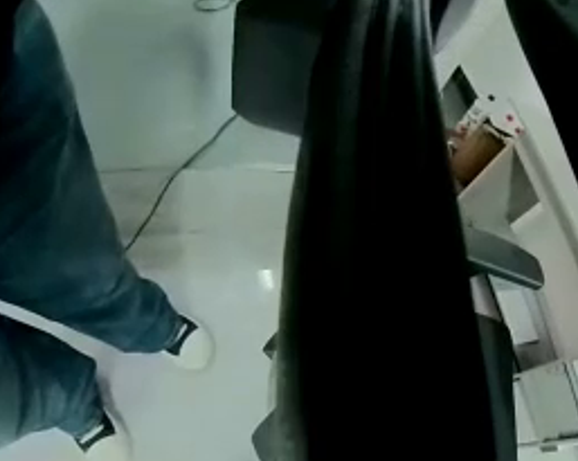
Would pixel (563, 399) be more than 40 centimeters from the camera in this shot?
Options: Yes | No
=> Yes
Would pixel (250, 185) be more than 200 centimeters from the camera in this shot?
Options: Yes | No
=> No
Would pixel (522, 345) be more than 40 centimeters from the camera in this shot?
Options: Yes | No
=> Yes
